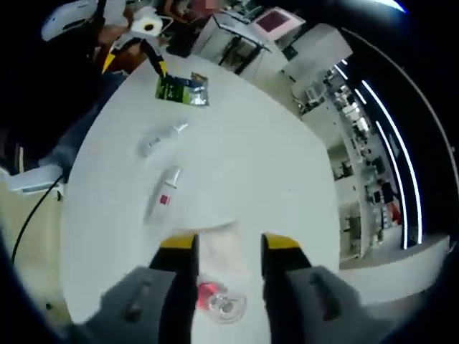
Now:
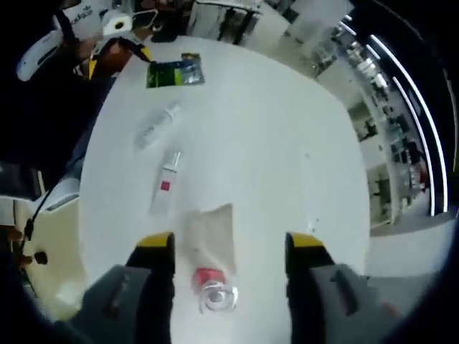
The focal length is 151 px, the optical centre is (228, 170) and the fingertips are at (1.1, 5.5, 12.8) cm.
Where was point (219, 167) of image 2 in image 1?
[214, 189]
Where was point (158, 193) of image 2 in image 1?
[156, 205]
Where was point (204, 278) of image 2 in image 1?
[208, 290]
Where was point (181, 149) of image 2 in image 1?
[181, 166]
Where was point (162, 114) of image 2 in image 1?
[169, 128]
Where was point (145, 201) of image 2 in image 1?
[141, 211]
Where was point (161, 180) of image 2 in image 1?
[161, 193]
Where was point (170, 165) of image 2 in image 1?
[170, 180]
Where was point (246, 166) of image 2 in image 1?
[237, 191]
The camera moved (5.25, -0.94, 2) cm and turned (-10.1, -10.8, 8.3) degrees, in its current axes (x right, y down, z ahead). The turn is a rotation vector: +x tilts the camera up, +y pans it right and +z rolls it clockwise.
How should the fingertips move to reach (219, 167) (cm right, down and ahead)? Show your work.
In image 1: (214, 189)
Lens distortion: small
Without the rotation = (214, 189) rotated by (10.1, 10.8, -8.3) degrees = (243, 162)
Parallax in x = 243 − 219 = 24 px
Pixels from centre = 243 − 228 = 15 px
Depth = (focal length × move right − pixels from centre × move ahead) / parallax = (151 × 5.25 − 15 × 2) / 24 = (792.75 − 30) / 24 = 762.75 / 24 = 31.8 cm
Right of the camera = (x − centre x) × depth / focal length = (219 − 228) × 31.8 / 151 = -1.9 cm
Down from the camera = (y − centre y) × depth / focal length = (167 − 170) × 31.8 / 151 = -0.6 cm
From the fingertips = (right, down, depth) − fingertips = (-1.9, -0.6, 31.8) − (1.1, 5.5, 12.8) = (-3.0, -6.1, 19.0) cm
Would closing now pinch that exact spot? no
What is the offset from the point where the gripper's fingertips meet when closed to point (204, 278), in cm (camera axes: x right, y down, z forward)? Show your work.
In image 1: (208, 290)
Lens distortion: too large to triangulate
Depth by eye ≈ 13.4 cm
Right of the camera ≈ -2.7 cm
Down from the camera ≈ 12.0 cm
From the fingertips = (right, down, depth) − fingertips = (-2.7, 12.0, 13.4) − (1.1, 5.5, 12.8) = (-3.8, 6.5, 0.6) cm
Would closing now pinch that exact spot? no
